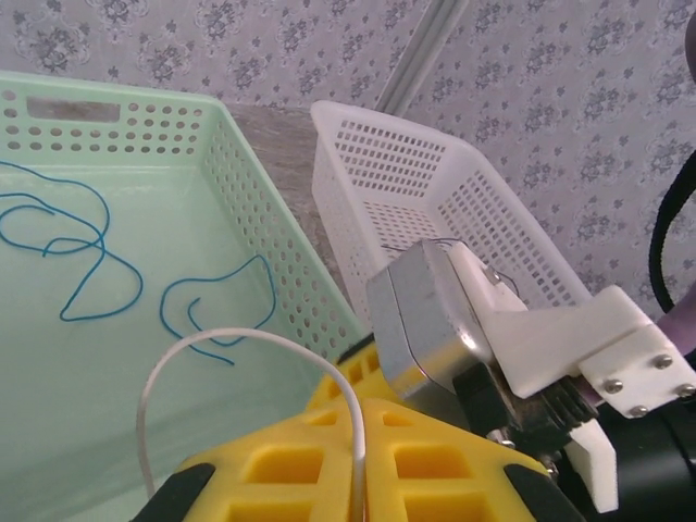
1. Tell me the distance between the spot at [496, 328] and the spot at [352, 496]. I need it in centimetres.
about 5.1 centimetres
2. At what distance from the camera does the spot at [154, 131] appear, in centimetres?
about 41.0 centimetres
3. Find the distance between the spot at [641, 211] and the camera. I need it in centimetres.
about 57.9 centimetres
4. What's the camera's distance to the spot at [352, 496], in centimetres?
about 6.1 centimetres
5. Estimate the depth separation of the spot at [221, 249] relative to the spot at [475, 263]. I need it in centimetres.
about 28.8 centimetres
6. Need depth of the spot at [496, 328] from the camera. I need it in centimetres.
about 9.6 centimetres
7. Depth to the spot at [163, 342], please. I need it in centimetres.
about 32.0 centimetres
